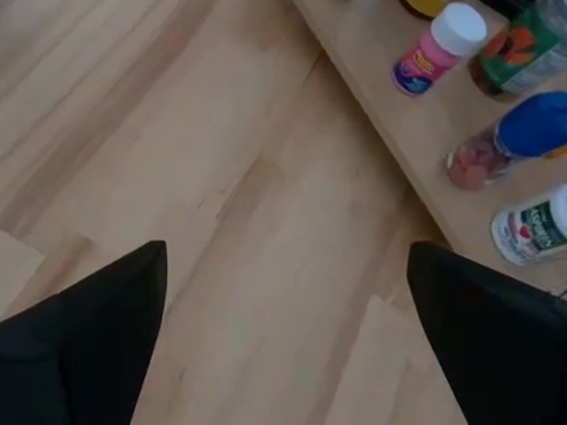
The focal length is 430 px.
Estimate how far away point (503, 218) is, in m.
0.36
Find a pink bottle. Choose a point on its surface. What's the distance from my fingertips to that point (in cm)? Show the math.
Where the fingertips would meet: at (292, 264), depth ~ 11.0 cm
Pink bottle: at (454, 36), depth ~ 33.0 cm
Ahead = object depth - fingertip depth = 33.0 - 11.0 = 22.0 cm
Right of the fingertips ~ 14.4 cm
Down from the fingertips ~ -13.6 cm
Straight-line distance = sqrt(ahead**2 + right**2 + down**2) = sqrt(22.0**2 + 14.4**2 + (-13.6)**2) = 29.6 cm
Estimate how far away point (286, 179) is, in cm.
38.2
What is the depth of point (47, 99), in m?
0.35
